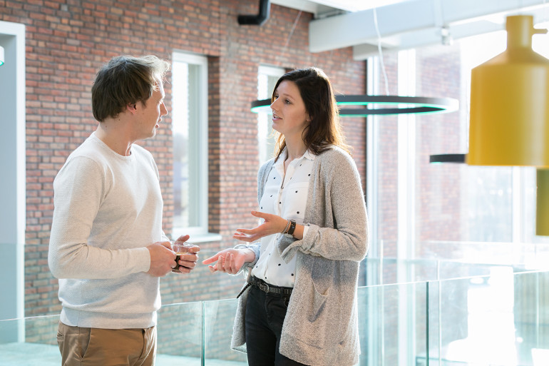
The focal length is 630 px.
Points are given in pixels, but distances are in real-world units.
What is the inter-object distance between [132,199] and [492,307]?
8.96ft

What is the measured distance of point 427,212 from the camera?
34.7ft

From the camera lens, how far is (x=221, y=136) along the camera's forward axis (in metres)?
8.80

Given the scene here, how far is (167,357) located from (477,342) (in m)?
1.98

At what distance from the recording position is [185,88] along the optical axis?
29.0 feet

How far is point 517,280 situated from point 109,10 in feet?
19.0

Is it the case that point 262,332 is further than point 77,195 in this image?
Yes

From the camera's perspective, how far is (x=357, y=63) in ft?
35.9

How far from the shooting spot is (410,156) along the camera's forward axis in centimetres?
1082

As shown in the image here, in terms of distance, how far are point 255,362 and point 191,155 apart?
23.2ft

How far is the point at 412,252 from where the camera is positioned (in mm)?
6773

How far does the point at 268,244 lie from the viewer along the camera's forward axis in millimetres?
2086

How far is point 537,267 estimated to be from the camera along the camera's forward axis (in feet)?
17.3

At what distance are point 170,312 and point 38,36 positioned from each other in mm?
5272

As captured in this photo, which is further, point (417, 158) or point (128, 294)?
point (417, 158)

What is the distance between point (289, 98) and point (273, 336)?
30.2 inches

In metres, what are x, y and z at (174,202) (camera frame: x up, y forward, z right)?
(-0.28, 8.70, -1.39)

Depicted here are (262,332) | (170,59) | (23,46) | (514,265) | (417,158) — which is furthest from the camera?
(417,158)

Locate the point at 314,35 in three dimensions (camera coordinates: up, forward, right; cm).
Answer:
(234, 998, 64)

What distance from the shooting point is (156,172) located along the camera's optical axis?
202 cm

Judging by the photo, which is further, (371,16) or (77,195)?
(371,16)

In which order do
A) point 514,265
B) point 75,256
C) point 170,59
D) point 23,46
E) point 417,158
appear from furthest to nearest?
point 417,158
point 170,59
point 23,46
point 514,265
point 75,256

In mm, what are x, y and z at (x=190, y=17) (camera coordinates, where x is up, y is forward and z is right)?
(2232, 8484, -1130)
